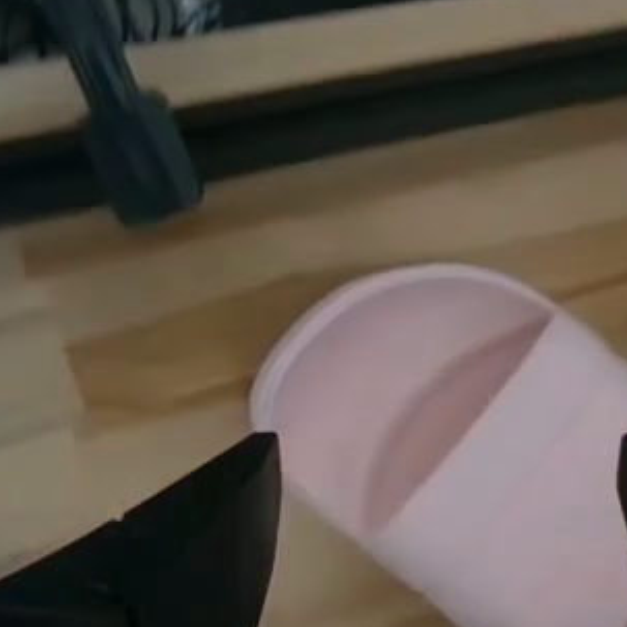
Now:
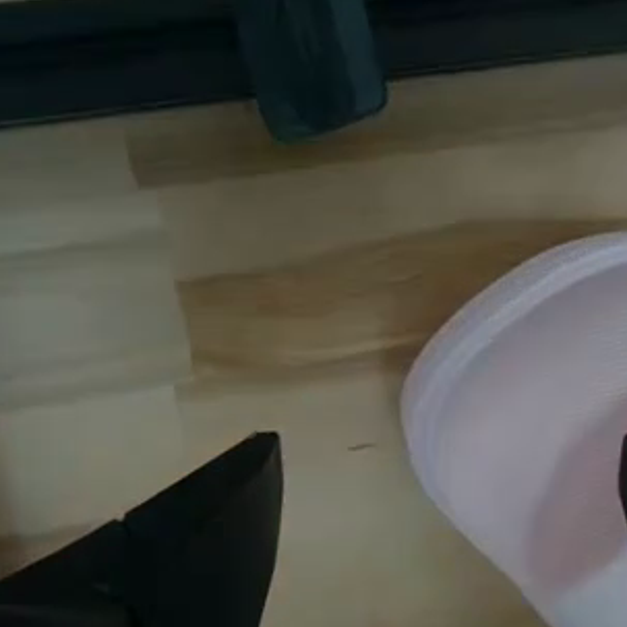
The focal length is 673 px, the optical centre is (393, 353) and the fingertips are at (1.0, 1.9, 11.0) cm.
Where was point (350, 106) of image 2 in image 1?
[176, 201]
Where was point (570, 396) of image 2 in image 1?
[380, 395]
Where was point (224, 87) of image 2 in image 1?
[84, 198]
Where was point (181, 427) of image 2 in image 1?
[81, 462]
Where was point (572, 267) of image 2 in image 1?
[355, 297]
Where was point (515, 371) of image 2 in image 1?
[334, 382]
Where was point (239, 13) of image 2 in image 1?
[90, 148]
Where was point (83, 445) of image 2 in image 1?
out of view
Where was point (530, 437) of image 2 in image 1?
[356, 430]
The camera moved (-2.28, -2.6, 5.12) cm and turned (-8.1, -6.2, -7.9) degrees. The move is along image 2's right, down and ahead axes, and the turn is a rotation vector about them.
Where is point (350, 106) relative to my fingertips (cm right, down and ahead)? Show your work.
Match in image 1: (176, 201)
Lens distortion: small
With the camera's turn undone = (176, 201) rotated by (8.1, 6.2, 7.9) degrees = (276, 78)
Parallax in x = 276 − 350 = -74 px
Pixels from centre = 276 − 393 = -117 px
Depth = (focal length × move right − pixels from centre × move ahead) ÷ parallax = (673 × (-2.28) − (-117) × 5.12) ÷ (-74) = (-1534.44 − (-599.04)) ÷ (-74) = -935.4 ÷ (-74) = 12.6 cm
Right of the camera = (x − centre x) × depth ÷ focal length = (350 − 393) × 12.6 ÷ 673 = -0.8 cm
Down from the camera = (y − centre y) × depth ÷ focal length = (106 − 353) × 12.6 ÷ 673 = -4.6 cm
Offset = (right, down, depth) − fingertips = (-0.8, -4.6, 12.6) − (1.0, 1.9, 11.0) = (-1.8, -6.5, 1.6) cm
Would closing now pinch that exact spot? no
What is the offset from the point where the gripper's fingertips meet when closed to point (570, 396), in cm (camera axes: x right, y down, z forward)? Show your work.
Match in image 1: (380, 395)
Lens distortion: small
With the camera's turn undone = (380, 395) rotated by (8.1, 6.2, 7.9) degrees = (454, 303)
Parallax in x = 454 − 570 = -116 px
Pixels from centre = 454 − 393 = 61 px
Depth = (focal length × move right − pixels from centre × move ahead) ÷ parallax = (673 × (-2.28) − 61 × 5.12) ÷ (-116) = (-1534.44 − 312.32) ÷ (-116) = -1846.76 ÷ (-116) = 15.9 cm
Right of the camera = (x − centre x) × depth ÷ focal length = (570 − 393) × 15.9 ÷ 673 = 4.2 cm
Down from the camera = (y − centre y) × depth ÷ focal length = (396 − 353) × 15.9 ÷ 673 = 1.0 cm
Offset = (right, down, depth) − fingertips = (4.2, 1.0, 15.9) − (1.0, 1.9, 11.0) = (3.2, -0.9, 4.9) cm
Would closing now pinch that exact spot? no
